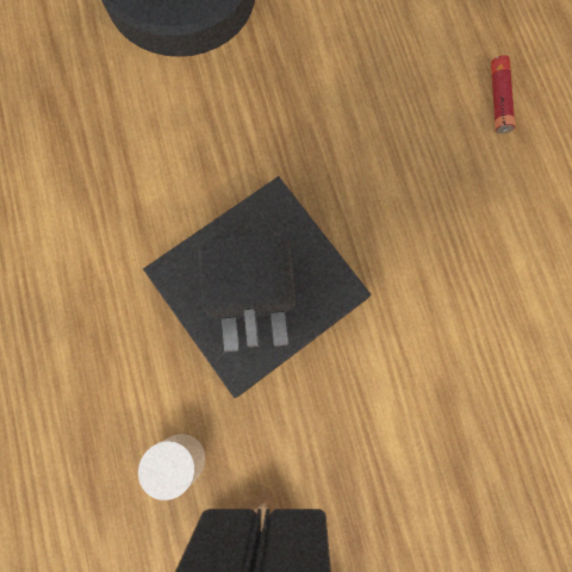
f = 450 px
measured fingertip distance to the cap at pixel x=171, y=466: 10.5 cm.
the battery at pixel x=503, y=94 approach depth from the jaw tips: 14.5 cm.
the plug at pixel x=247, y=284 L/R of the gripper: Left.
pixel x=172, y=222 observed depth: 24.4 cm.
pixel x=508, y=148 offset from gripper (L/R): Right 12.7 cm.
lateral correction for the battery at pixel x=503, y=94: Right.
